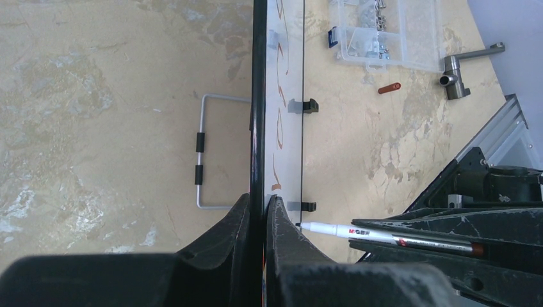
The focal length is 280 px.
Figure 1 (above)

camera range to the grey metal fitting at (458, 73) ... 553 mm
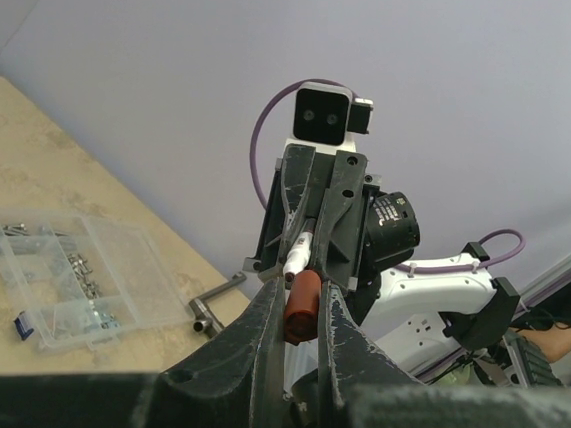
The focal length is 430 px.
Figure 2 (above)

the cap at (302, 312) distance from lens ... 128 mm
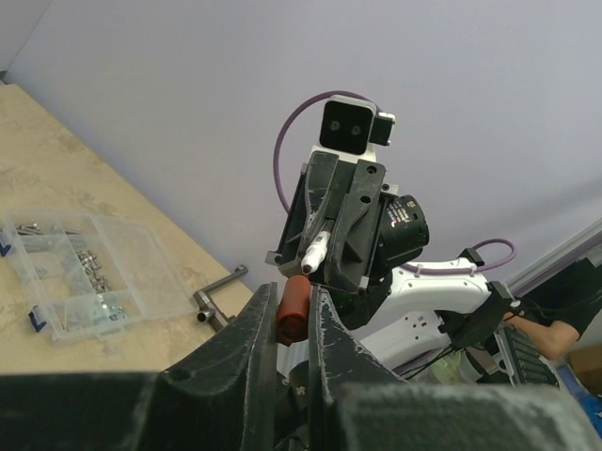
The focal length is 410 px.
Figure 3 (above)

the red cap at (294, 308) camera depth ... 131 mm
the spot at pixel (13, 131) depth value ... 711 mm
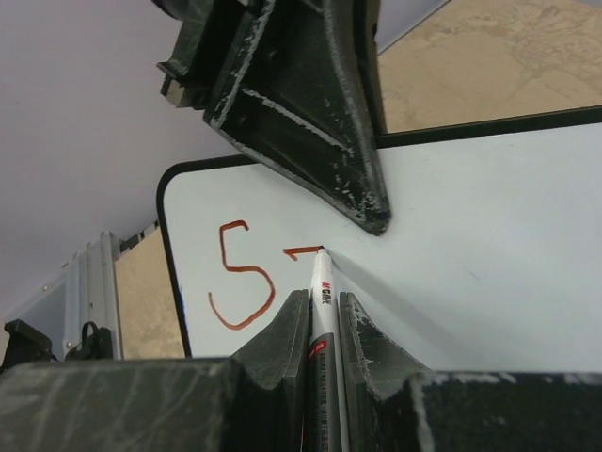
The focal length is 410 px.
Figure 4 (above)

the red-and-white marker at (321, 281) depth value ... 145 mm
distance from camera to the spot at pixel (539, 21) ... 478 mm
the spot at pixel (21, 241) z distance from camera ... 648 mm
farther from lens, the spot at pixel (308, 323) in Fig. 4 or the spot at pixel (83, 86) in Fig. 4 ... the spot at pixel (83, 86) in Fig. 4
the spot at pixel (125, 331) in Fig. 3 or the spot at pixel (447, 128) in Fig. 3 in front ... the spot at pixel (125, 331) in Fig. 3
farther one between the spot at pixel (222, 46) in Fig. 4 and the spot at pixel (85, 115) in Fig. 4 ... the spot at pixel (85, 115) in Fig. 4
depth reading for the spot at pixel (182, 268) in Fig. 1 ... 38 mm
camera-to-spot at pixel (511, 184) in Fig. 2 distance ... 772 mm
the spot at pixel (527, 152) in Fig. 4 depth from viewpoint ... 140 mm
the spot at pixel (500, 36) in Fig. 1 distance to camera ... 622 mm
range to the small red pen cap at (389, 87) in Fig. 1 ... 483 mm
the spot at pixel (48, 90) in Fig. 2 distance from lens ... 852 mm
